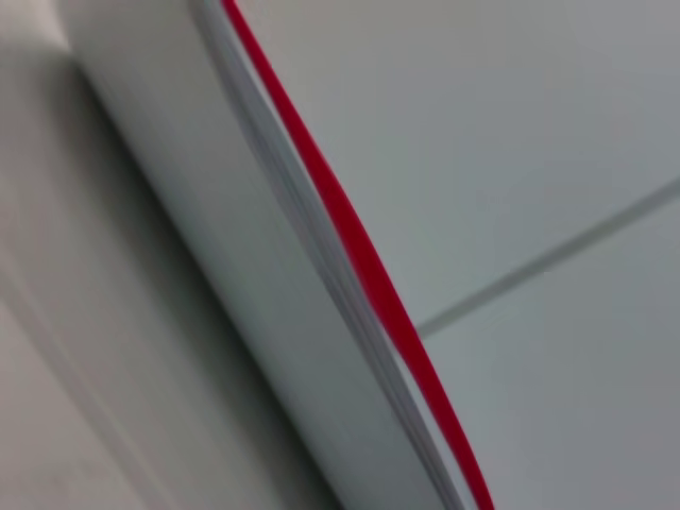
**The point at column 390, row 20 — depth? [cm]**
37

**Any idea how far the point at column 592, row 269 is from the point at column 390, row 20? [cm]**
19

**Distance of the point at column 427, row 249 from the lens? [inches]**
14

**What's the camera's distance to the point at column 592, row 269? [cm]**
39

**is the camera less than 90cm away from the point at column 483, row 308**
yes

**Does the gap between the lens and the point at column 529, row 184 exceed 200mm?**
yes

